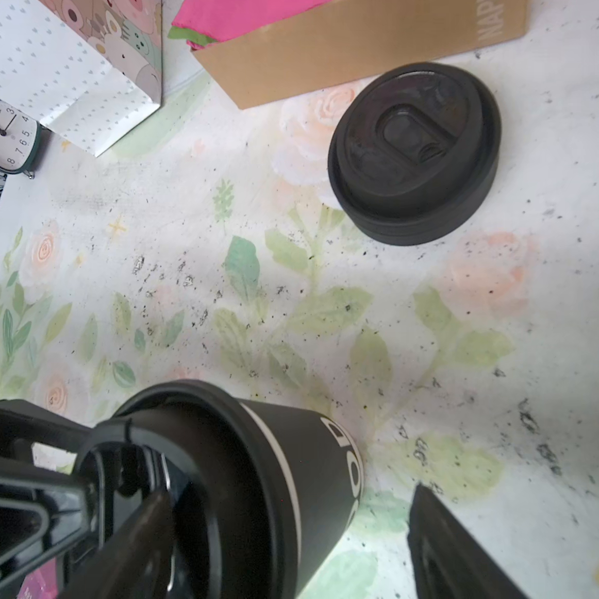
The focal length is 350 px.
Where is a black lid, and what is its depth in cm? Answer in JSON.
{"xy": [415, 140], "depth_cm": 17.7}
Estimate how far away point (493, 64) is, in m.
0.200
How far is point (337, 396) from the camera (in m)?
0.210
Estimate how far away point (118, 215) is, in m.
0.356
